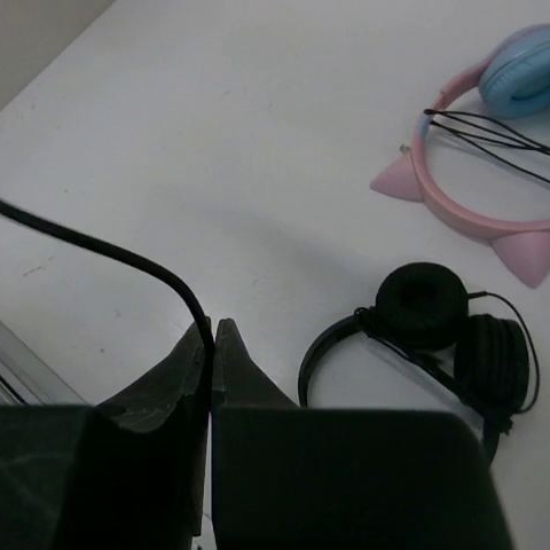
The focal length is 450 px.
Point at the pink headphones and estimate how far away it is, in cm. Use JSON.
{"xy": [536, 69], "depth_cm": 38.4}
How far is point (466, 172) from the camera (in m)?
0.429
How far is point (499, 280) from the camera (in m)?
0.378
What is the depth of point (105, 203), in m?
0.522
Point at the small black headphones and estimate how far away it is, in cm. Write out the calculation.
Location: (419, 315)
Edges: (334, 325), (538, 384)
Apparent size = √((538 − 334)² + (384 − 325)²) = 212 px
True size ≈ 15.8 cm
Distance = focal length × true size / apparent size = 450 × 15.8 / 212 = 33.5 cm
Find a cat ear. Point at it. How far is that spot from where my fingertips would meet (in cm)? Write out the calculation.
Where the fingertips would meet: pixel (214, 329), depth ≈ 14.9 cm
Cat ear: pixel (528, 254), depth ≈ 36.4 cm
Ahead = object depth − fingertip depth = 36.4 − 14.9 = 21.5 cm
Right of the fingertips ≈ 24.8 cm
Down from the fingertips ≈ -3.3 cm
Straight-line distance = √(ahead² + right² + down²) = √(21.5² + 24.8² + (-3.3)²) = 33.0 cm
